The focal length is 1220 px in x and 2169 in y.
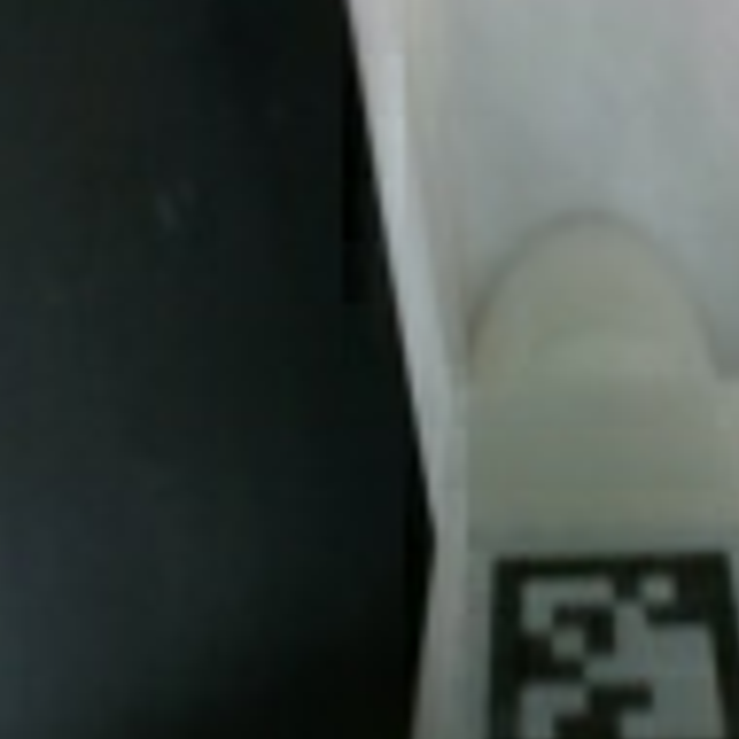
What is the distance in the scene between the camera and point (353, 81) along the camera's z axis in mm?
144

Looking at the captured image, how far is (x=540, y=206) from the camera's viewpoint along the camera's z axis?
0.140 m

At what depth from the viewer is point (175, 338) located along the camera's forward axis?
0.501 feet

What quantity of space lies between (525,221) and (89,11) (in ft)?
0.169

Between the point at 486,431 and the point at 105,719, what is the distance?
0.268ft

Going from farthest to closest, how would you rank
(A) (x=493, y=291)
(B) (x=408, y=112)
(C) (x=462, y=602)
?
(A) (x=493, y=291), (B) (x=408, y=112), (C) (x=462, y=602)

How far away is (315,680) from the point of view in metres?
0.159

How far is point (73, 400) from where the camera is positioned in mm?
156

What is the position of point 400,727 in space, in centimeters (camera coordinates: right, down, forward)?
(0.4, 2.6, 15.9)

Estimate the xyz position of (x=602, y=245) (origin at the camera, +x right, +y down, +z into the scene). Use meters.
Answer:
(0.026, -0.008, 0.136)

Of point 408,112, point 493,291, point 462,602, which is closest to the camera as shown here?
point 462,602

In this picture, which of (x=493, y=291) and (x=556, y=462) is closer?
(x=556, y=462)

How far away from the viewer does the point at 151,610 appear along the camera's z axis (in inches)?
6.29

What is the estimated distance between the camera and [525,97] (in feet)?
0.451

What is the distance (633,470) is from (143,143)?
0.075m

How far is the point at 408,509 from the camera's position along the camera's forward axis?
15.4 centimetres

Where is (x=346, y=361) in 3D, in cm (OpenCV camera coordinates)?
(-0.3, -0.1, 15.1)

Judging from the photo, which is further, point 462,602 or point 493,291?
point 493,291

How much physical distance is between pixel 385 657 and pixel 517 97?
0.149 ft

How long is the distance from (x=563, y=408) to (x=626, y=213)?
0.146ft

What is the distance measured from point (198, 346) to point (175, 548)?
0.015 m

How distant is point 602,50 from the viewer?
0.136 meters

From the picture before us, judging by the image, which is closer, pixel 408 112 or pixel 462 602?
pixel 462 602
